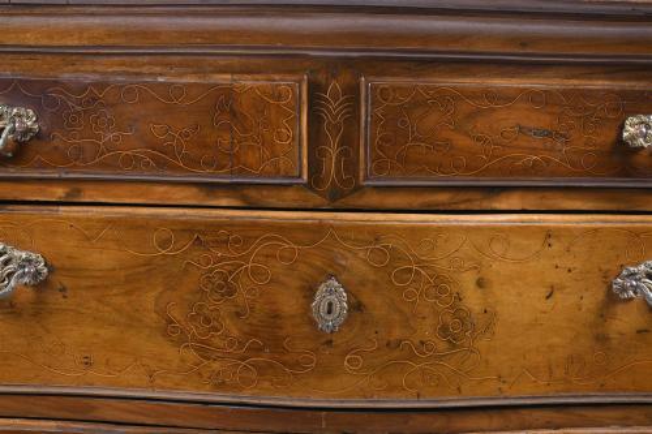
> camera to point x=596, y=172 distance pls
It's 1.130 m away.
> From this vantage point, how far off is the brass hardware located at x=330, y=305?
Somewhere near 1.122 m.
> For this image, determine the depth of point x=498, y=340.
It's 1.149 m away.
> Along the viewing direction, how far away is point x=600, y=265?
1.139 m, roughly.
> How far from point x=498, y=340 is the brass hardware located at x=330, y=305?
0.221 m
